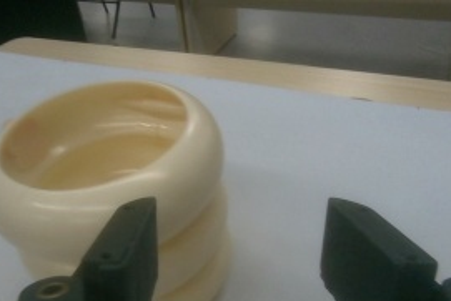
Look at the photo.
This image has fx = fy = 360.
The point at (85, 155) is 0.070 metres above the table.
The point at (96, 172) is 0.061 metres above the table.
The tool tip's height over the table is 0.094 metres.
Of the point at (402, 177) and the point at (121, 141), the point at (121, 141) is higher.
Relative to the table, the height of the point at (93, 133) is 0.078 metres.
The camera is 0.180 metres above the table.
